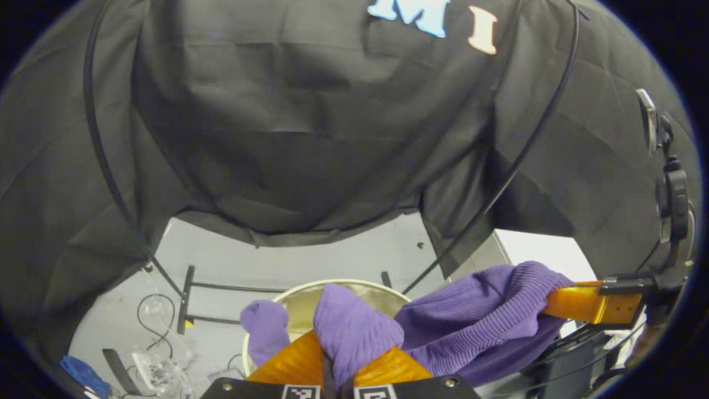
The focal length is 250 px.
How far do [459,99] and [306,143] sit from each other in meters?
0.705

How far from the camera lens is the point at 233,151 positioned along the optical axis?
77.8cm

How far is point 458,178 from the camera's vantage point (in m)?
1.140

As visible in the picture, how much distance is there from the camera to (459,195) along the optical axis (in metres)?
1.142

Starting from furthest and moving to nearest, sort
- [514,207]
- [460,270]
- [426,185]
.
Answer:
1. [426,185]
2. [514,207]
3. [460,270]

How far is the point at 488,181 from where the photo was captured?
1.055m

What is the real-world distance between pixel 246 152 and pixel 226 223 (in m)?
0.389

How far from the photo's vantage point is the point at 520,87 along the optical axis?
2.768 feet

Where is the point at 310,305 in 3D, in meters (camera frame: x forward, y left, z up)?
(0.474, 0.091, -0.260)

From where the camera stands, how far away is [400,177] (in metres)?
1.041

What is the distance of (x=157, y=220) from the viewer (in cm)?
75.2

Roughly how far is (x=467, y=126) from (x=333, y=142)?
25.85 inches

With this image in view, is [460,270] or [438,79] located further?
[438,79]

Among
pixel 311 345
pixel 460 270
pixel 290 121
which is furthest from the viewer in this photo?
pixel 290 121

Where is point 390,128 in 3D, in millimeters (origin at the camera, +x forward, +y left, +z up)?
(882, -138, 304)

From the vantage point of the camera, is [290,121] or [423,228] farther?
[423,228]

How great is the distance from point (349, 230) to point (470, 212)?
59.9 centimetres

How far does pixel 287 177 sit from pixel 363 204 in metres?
0.352

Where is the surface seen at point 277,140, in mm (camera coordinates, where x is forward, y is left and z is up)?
(793, 263, 233)

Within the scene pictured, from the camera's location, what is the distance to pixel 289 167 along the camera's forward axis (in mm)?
863

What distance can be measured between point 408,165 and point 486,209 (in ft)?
1.659

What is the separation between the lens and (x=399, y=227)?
3.824 ft

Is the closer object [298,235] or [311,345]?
[311,345]
